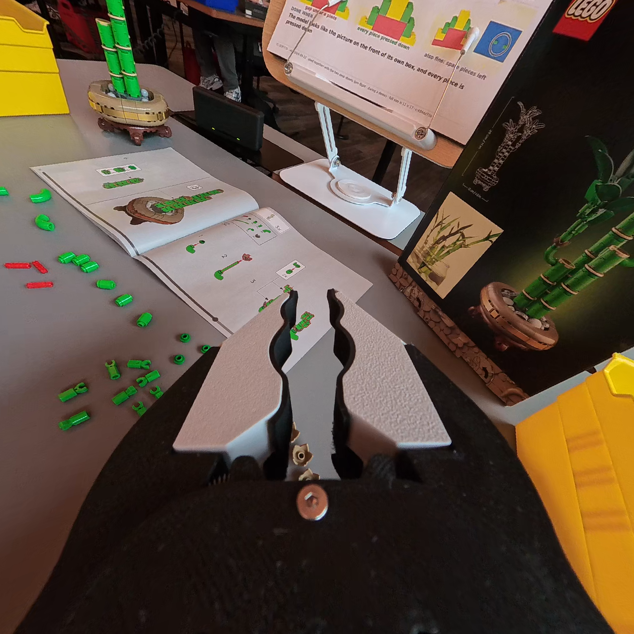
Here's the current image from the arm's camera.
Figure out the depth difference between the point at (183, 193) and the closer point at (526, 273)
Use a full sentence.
Relative to the point at (526, 273), the point at (183, 193) is further back by 129 mm.
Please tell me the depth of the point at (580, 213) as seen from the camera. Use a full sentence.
Looking through the camera, the point at (580, 213) is about 182 mm away.
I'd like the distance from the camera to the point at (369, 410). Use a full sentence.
The point at (369, 410) lies at roughly 72 mm from the camera.
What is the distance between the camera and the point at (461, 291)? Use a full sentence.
The distance from the camera to the point at (461, 291) is 265 mm.
